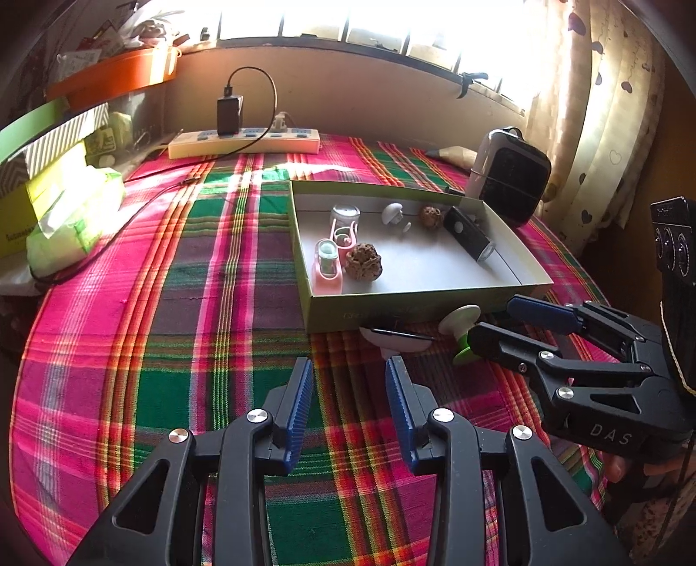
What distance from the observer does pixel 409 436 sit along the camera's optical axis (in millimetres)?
71

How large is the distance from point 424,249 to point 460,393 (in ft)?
0.480

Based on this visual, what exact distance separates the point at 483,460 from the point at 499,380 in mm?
131

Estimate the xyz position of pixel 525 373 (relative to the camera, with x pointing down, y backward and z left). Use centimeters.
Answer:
(3.7, -10.5, -8.6)

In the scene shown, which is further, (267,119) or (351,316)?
(267,119)

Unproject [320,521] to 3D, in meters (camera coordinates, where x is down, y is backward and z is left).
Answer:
(0.111, -0.098, 0.014)

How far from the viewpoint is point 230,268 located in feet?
0.634

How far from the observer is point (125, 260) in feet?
0.585

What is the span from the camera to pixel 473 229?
10.13 inches

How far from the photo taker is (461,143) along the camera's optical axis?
1.912ft

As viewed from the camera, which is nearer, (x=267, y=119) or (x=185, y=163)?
(x=185, y=163)

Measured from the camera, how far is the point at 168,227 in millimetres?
213

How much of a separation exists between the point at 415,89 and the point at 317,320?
0.611 m

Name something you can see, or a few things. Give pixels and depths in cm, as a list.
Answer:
- shallow green box (417,300): 16.6 cm
- white-and-green spool (460,325): 16.9 cm

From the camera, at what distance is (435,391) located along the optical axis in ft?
0.521

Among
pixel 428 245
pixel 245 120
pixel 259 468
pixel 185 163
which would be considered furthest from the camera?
pixel 245 120

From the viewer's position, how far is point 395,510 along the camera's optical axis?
0.347 feet

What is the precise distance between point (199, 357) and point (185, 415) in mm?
38
